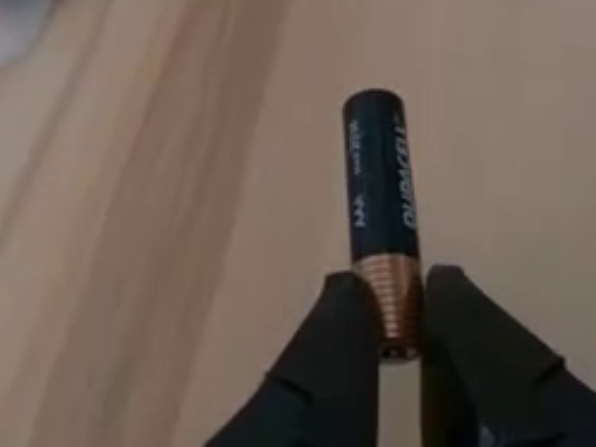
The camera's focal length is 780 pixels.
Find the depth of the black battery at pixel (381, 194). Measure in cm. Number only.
11.1
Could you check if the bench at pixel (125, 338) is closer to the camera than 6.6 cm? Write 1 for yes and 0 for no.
0
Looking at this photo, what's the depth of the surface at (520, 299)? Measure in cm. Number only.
13.3
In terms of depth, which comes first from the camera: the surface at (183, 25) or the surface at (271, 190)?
surface at (271, 190)
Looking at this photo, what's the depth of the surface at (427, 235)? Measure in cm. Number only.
14.3
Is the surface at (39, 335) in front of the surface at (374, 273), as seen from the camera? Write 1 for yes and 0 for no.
0
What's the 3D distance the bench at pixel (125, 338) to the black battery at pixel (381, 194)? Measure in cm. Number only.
6.1
